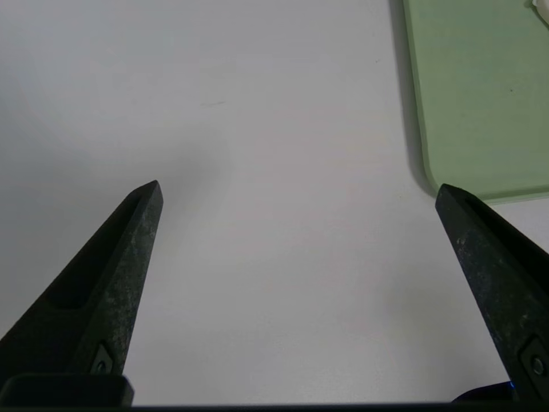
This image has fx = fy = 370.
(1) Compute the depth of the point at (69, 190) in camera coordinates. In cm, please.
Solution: Around 24.3 centimetres.
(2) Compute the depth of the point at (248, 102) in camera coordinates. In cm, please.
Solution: Around 26.4 centimetres.
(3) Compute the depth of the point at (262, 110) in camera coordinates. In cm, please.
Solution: Around 26.5 centimetres.
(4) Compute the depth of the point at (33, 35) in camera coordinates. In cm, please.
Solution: Around 24.6 centimetres.
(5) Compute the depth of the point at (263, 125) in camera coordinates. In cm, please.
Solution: Around 26.4 centimetres.
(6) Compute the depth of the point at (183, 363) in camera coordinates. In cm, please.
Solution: Around 24.7 centimetres.
